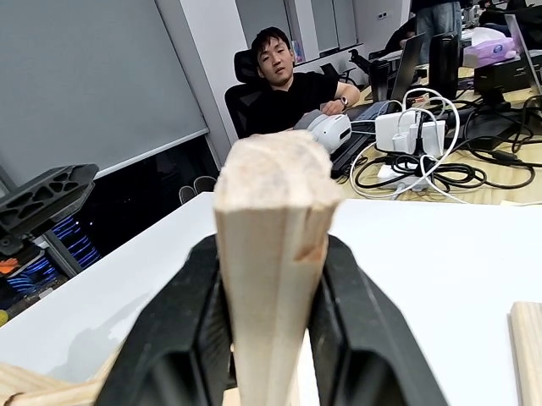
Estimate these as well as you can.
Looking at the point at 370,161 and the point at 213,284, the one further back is the point at 370,161.
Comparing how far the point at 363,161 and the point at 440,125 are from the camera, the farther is the point at 363,161.
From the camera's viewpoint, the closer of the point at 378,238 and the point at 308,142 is the point at 308,142.
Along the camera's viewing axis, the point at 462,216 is 33.9 cm out.
